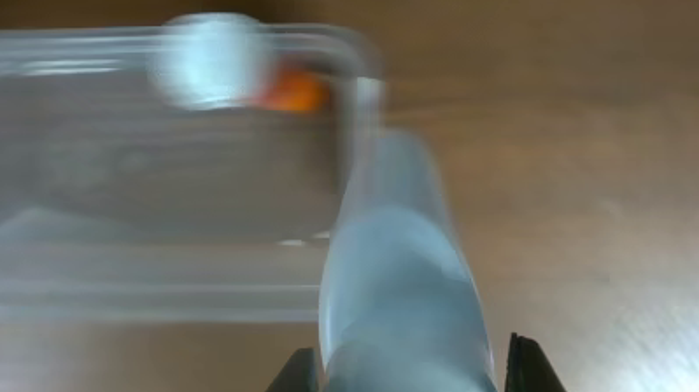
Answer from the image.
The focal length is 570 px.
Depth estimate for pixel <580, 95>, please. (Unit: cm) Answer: 32.8
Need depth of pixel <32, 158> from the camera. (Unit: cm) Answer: 38.2
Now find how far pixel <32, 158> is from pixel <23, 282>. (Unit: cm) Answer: 8.5
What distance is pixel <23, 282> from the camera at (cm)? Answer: 39.7
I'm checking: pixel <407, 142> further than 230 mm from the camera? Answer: yes
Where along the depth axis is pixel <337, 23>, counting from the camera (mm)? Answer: 342
